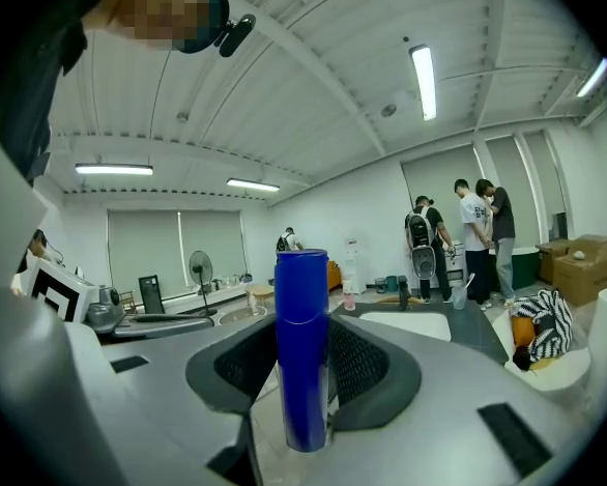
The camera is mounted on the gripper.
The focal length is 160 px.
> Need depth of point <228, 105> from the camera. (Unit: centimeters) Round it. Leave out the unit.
129
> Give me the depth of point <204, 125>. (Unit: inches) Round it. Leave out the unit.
58
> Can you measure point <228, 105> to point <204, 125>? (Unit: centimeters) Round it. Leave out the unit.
45
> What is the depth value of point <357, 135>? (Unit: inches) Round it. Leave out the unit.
87
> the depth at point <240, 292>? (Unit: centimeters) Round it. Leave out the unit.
386
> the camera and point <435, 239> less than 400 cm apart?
Yes.
